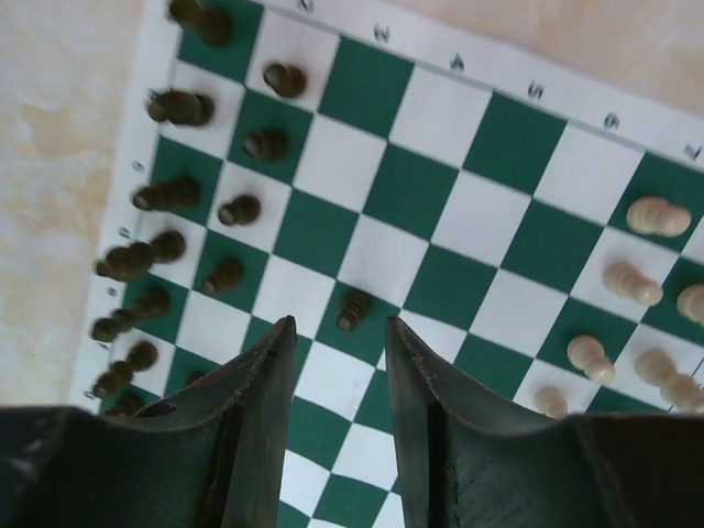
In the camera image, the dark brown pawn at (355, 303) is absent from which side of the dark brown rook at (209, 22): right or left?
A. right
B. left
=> B. left
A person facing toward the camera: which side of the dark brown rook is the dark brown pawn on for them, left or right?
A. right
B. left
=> B. left
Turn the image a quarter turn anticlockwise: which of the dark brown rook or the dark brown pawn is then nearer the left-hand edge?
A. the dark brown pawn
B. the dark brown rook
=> B. the dark brown rook
